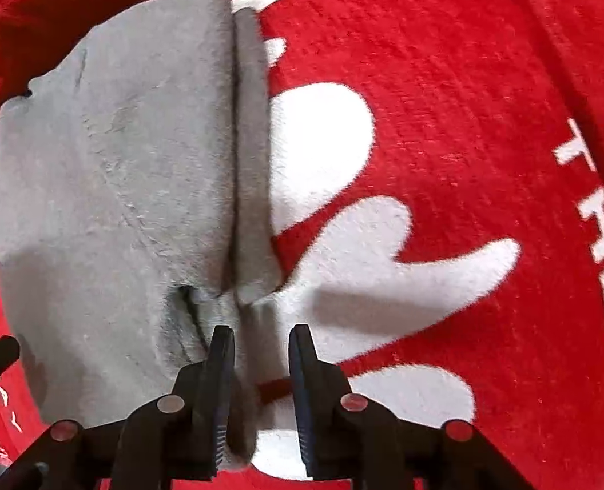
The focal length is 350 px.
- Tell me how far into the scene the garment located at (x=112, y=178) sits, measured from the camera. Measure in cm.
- 15.6 centimeters.
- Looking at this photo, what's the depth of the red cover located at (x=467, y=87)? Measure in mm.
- 134 millimeters.
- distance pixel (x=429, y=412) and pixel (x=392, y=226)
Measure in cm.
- 8.6 centimeters.
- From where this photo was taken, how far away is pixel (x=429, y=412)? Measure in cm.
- 13.9 centimeters.
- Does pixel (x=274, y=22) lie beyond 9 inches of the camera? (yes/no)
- No.
